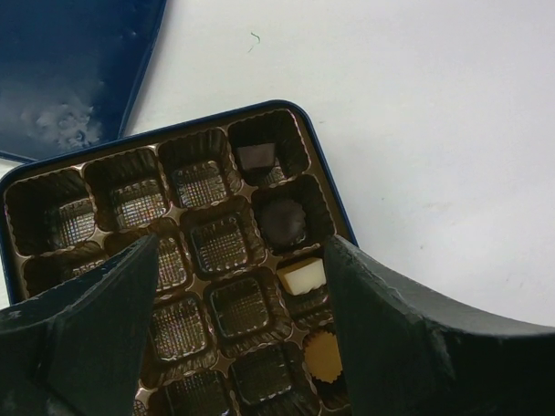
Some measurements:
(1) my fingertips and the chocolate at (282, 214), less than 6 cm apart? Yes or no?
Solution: no
